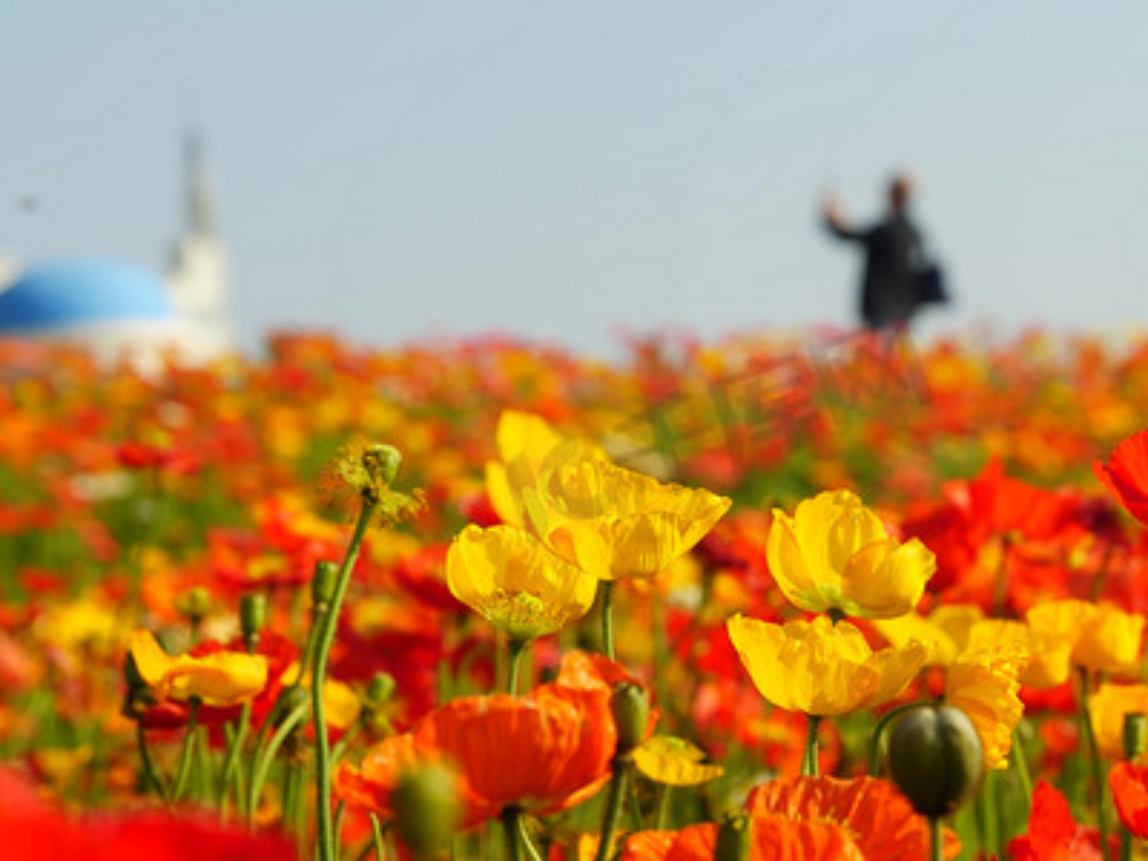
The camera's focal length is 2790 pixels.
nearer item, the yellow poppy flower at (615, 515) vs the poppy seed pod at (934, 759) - the poppy seed pod
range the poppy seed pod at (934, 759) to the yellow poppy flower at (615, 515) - 19 centimetres
